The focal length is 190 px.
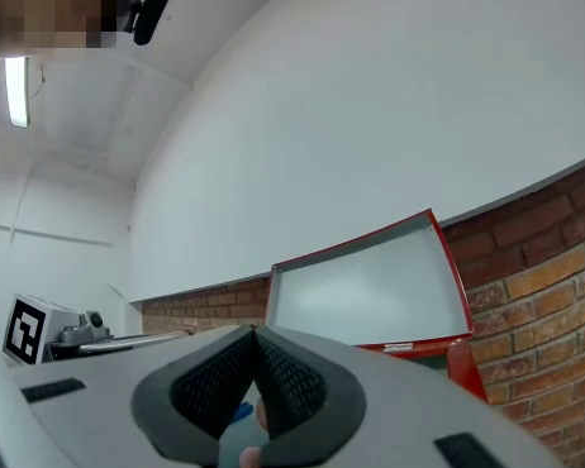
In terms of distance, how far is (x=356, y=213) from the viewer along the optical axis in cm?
40.1

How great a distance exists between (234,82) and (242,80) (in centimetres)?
7.2

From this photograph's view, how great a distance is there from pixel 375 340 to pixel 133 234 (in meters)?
2.37

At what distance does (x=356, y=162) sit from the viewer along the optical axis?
41.3 centimetres

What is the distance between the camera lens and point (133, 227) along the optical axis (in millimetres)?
1726

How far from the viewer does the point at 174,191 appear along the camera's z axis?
1055 mm

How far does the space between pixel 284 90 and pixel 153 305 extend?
6.159 feet

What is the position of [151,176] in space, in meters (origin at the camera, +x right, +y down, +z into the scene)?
(-1.390, -0.576, 1.537)

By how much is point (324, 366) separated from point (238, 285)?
2.479 ft

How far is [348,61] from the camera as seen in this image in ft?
1.45

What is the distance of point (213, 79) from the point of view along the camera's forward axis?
100.3cm

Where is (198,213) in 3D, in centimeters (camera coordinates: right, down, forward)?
(-43.5, -9.6, 81.3)

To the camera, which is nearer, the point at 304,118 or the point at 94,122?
the point at 304,118

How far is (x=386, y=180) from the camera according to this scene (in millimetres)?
371

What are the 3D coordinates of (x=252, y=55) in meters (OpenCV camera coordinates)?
(-0.173, -0.947, 0.763)

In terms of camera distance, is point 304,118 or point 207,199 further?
point 207,199

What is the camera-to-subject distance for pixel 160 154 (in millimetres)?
1461

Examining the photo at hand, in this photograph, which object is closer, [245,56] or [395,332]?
[395,332]

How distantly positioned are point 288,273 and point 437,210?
1.092ft

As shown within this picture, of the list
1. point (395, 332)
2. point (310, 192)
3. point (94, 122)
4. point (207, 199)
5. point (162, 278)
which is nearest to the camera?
point (395, 332)

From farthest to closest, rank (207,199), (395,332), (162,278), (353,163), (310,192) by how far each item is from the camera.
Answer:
(162,278)
(207,199)
(310,192)
(353,163)
(395,332)

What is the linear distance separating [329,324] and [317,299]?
5.7cm

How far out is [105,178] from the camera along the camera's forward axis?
5.852ft
